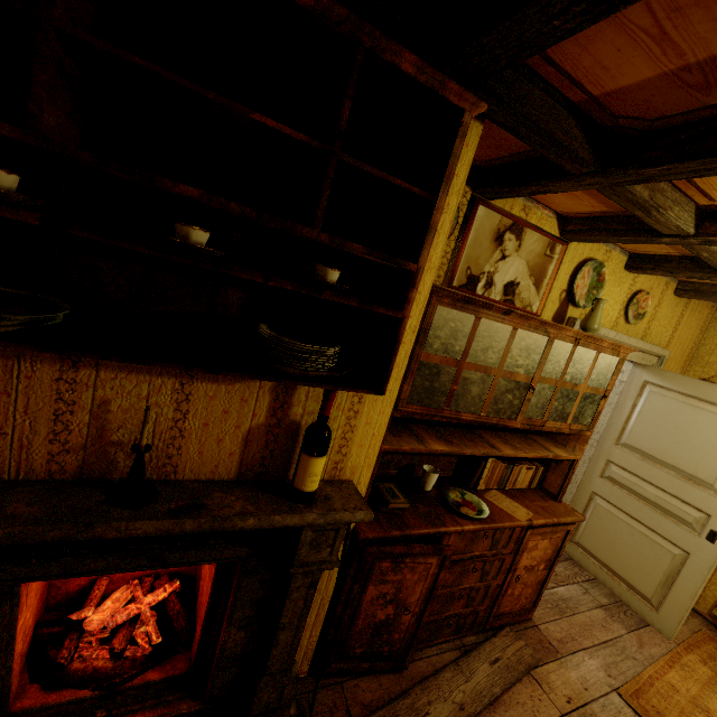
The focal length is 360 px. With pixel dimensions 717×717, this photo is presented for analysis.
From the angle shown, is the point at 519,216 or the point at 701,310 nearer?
the point at 519,216

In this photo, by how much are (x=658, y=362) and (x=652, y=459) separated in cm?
94

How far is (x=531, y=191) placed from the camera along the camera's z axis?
1.86 meters

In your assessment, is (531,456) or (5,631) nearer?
(5,631)

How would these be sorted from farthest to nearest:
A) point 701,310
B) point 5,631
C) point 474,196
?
point 701,310, point 474,196, point 5,631

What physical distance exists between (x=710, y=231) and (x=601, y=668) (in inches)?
116

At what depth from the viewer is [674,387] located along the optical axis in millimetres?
3188

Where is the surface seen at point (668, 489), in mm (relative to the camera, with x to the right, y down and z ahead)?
(2693, 1135, 3117)

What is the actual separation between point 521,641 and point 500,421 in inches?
68.0

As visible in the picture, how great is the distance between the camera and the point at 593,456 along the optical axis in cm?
369

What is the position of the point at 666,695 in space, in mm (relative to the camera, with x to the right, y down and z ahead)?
(2121, 2322, 2473)

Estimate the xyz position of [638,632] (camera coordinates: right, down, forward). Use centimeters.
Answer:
(234, 229, 300)

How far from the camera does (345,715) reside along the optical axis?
1.84 meters

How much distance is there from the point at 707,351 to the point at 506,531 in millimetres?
3200

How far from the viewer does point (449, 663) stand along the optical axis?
222cm

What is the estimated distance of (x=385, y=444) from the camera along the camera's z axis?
73.9 inches

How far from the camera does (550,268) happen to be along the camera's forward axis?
2.56 meters

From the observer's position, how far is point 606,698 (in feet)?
7.68

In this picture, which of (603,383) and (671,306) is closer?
(603,383)

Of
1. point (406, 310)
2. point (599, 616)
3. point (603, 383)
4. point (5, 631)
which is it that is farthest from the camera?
point (599, 616)

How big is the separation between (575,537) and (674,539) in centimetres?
89

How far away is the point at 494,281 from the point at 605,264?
1124mm

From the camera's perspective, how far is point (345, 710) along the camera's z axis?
186cm
